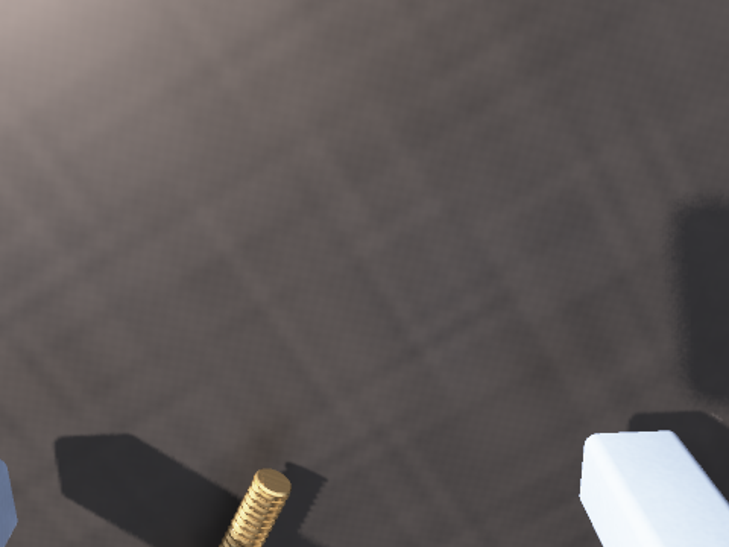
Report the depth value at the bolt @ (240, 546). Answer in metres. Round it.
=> Roughly 0.12 metres
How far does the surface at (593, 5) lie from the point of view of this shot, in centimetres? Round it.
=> Roughly 10 centimetres
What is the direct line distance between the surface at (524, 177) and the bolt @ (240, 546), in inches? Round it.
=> Roughly 3 inches
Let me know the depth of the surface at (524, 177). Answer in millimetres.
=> Roughly 112 millimetres
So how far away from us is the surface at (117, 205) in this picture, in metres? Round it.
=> Roughly 0.11 metres
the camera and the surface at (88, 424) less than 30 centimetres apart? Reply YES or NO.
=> YES
